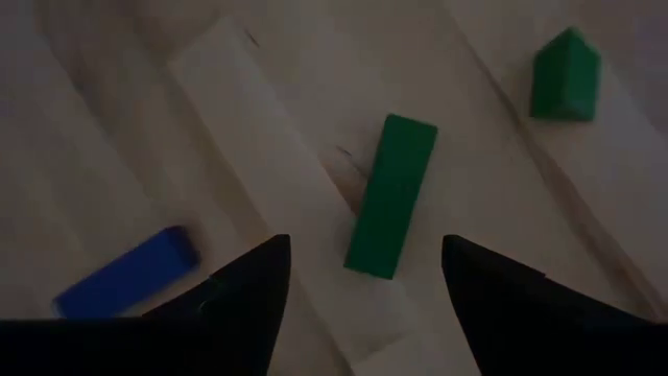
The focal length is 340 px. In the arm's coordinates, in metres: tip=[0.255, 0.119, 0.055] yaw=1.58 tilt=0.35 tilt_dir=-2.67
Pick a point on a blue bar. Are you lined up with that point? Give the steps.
Blue bar: pixel (128, 273)
Going straight down, the gripper lands at: (376, 224)
Gap right in the picture ≈ -0.127 m
Gap up in the picture ≈ -0.028 m
Picture right, in the arm's axes = (cos(yaw), sin(yaw)) = (cos(1.58), sin(1.58)) = (-0.009, 1.000)
Picture up, in the arm's axes = (-sin(yaw), cos(yaw)) = (-1.000, -0.009)
Move = gap right × picture right + gap up × picture up = -0.127 × (-0.009, 1.000) + (-0.028) × (-1.000, -0.009) = (0.029, -0.127) m
New position = tip + move = (0.255, 0.119) + (0.029, -0.127) = (0.284, -0.008) m
Length of the move = √(0.029² + (-0.127)²) = 0.130 m
Lined up (within 0.02 m)? 0.130 ≥ 0.02, so no
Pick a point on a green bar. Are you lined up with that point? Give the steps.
Green bar: pixel (389, 195)
Going straight down, the gripper lands at: (376, 224)
Gap right in the picture ≈ 0.006 m
Gap up in the picture ≈ 0.014 m
Picture right, in the arm's axes = (cos(yaw), sin(yaw)) = (cos(1.58), sin(1.58)) = (-0.009, 1.000)
Picture up, in the arm's axes = (-sin(yaw), cos(yaw)) = (-1.000, -0.009)
Move = gap right × picture right + gap up × picture up = 0.006 × (-0.009, 1.000) + 0.014 × (-1.000, -0.009) = (-0.014, 0.006) m
New position = tip + move = (0.255, 0.119) + (-0.014, 0.006) = (0.241, 0.125) m
Length of the move = √((-0.014)² + 0.006²) = 0.015 m
Lined up (within 0.02 m)? 0.015 < 0.02, so yes
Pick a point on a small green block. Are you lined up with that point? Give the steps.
Small green block: pixel (565, 72)
Going straight down, the gripper lands at: (376, 224)
Gap right in the picture ≈ 0.081 m
Gap up in the picture ≈ 0.068 m
Picture right, in the arm's axes = (cos(yaw), sin(yaw)) = (cos(1.58), sin(1.58)) = (-0.009, 1.000)
Picture up, in the arm's axes = (-sin(yaw), cos(yaw)) = (-1.000, -0.009)
Move = gap right × picture right + gap up × picture up = 0.081 × (-0.009, 1.000) + 0.068 × (-1.000, -0.009) = (-0.069, 0.080) m
New position = tip + move = (0.255, 0.119) + (-0.069, 0.080) = (0.186, 0.199) m
Length of the move = √((-0.069)² + 0.080²) = 0.106 m
Lined up (within 0.02 m)? 0.106 ≥ 0.02, so no
